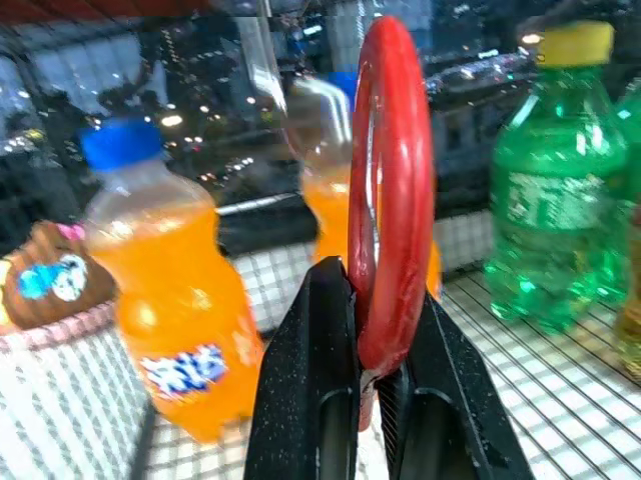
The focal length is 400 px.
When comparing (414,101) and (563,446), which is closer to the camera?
(414,101)

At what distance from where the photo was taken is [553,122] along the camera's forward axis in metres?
0.198

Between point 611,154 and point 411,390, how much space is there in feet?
0.639

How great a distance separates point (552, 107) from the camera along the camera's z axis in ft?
0.653

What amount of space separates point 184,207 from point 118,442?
13.7 cm

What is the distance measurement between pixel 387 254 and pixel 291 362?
0.079 feet

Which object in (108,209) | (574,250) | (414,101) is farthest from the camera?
(574,250)

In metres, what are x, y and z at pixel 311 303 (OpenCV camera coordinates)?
(-0.002, 0.011, 0.073)

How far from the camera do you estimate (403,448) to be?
0.066 metres

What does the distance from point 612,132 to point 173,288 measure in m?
0.223

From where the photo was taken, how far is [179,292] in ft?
0.568

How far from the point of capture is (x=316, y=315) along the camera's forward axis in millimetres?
71

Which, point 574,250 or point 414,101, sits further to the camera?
point 574,250

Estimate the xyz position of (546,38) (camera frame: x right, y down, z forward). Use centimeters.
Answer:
(11.3, -10.3, 19.6)

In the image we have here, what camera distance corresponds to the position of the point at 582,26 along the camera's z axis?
0.189 m

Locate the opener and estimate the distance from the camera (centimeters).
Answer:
(391,200), 5.3 centimeters

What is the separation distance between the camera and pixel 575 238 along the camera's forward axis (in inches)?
8.15

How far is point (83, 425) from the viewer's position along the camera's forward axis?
214mm
